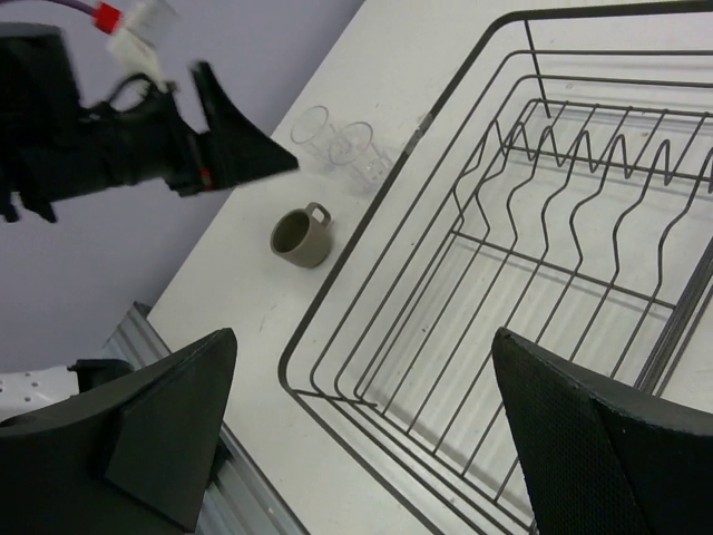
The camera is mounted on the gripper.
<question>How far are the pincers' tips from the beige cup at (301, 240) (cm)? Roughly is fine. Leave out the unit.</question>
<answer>44</answer>
